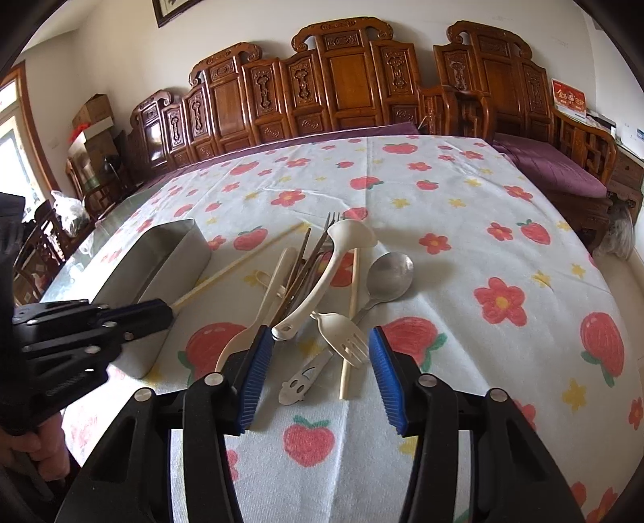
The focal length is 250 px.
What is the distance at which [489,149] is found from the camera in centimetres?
43.5

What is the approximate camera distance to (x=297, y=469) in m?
0.125

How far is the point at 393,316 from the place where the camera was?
0.199m

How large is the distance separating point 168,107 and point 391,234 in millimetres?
1811

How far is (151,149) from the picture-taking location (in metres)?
1.389

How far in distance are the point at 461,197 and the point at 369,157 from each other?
8.79 inches

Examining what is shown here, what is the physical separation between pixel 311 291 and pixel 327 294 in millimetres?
22

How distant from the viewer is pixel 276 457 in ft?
0.436

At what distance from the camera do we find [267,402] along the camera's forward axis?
0.165 m

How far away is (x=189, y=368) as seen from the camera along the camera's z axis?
19.6cm

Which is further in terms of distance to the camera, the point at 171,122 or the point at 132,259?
the point at 171,122

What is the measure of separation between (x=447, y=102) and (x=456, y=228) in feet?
1.751

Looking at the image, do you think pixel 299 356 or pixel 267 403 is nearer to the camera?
pixel 267 403

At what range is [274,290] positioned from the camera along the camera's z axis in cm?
24.4

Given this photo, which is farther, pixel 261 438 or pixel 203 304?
pixel 203 304

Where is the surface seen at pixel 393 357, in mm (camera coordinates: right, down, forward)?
(30, 36, 95)

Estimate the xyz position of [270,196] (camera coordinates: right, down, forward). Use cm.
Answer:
(-8.6, -12.8, 40.7)
